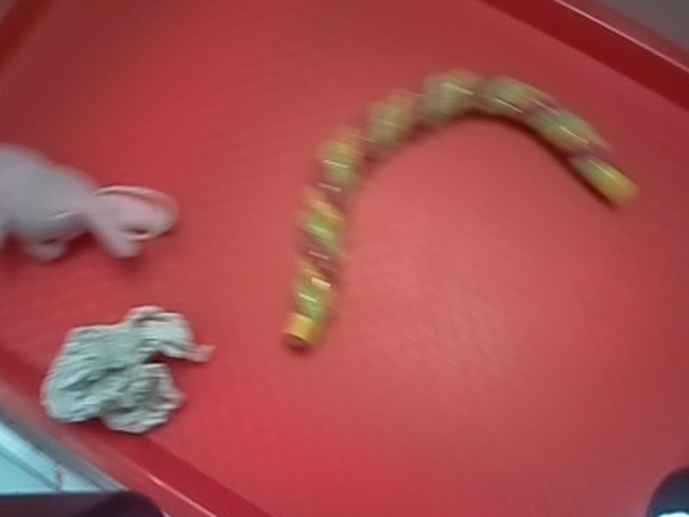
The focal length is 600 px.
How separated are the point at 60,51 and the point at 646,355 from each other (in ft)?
1.141

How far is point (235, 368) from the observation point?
11.36 inches

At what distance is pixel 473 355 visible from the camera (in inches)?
11.26

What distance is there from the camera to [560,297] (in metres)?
0.292

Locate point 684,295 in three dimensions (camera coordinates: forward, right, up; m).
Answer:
(0.289, 0.172, -0.018)

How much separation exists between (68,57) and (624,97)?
0.303 meters

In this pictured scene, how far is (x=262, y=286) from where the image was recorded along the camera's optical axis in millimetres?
299

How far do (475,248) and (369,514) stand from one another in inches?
5.45

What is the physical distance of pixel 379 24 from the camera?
0.337m

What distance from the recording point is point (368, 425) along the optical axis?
10.99 inches

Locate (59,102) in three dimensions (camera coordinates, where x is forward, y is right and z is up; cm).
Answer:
(33.0, -15.2, 8.3)

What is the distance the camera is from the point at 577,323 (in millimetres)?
288

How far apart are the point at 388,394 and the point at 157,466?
0.112 m

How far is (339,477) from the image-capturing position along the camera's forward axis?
273mm

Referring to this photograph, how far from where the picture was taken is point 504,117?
0.317 m

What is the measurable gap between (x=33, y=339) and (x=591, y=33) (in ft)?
1.085

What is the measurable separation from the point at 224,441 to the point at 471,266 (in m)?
0.146

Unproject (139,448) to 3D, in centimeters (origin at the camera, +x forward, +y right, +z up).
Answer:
(27.6, -9.6, -8.8)
